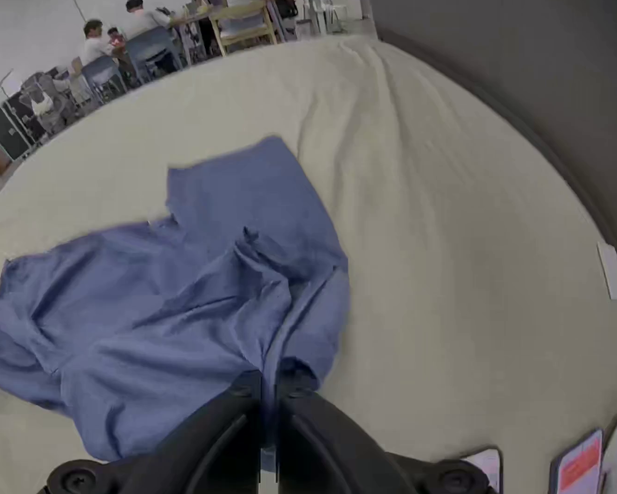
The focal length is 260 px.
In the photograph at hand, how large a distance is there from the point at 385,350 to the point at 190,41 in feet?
12.419

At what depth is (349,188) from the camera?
0.990ft

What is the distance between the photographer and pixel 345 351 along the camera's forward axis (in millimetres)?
194

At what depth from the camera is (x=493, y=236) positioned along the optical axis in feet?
0.791

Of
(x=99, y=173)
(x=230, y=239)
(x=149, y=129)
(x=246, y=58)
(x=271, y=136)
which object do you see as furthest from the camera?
(x=246, y=58)

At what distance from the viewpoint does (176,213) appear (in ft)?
0.971

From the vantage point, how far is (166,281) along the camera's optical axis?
20.4cm

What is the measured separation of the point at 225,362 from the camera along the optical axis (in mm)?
151

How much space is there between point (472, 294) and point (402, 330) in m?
0.076

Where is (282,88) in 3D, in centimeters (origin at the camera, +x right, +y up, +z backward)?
(-4.6, 34.9, -51.7)

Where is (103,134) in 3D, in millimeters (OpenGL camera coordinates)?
(-618, 371, -607)

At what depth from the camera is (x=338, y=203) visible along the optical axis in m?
0.289

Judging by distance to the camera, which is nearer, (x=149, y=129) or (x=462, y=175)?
(x=462, y=175)

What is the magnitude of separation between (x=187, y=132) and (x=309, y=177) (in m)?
0.312

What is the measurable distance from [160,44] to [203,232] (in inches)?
119.09

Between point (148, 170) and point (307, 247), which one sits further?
point (148, 170)

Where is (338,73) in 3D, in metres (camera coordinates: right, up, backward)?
(0.083, 0.407, -0.542)

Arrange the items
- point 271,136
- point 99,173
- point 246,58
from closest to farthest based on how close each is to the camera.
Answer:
point 271,136 → point 99,173 → point 246,58

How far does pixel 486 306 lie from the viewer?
200mm

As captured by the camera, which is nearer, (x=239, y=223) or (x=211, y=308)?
(x=211, y=308)

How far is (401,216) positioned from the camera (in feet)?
0.883

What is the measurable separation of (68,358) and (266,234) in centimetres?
23.8

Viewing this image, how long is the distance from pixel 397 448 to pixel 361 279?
14.2 centimetres
